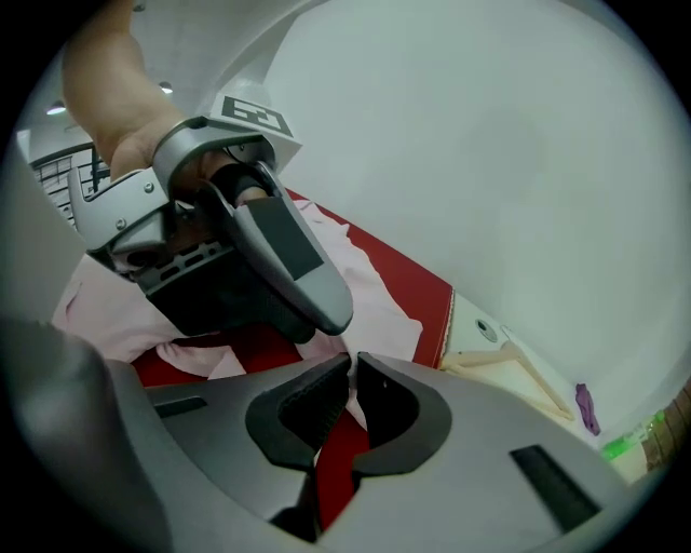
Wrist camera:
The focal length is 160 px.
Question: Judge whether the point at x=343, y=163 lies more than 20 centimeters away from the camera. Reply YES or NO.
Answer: YES

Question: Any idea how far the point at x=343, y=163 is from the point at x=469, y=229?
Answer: 46.8 centimeters

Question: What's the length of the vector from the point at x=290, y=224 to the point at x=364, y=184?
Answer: 49.4 centimeters

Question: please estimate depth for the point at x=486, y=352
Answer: 22.4 centimeters

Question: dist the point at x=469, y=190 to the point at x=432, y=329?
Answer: 36.7 centimeters

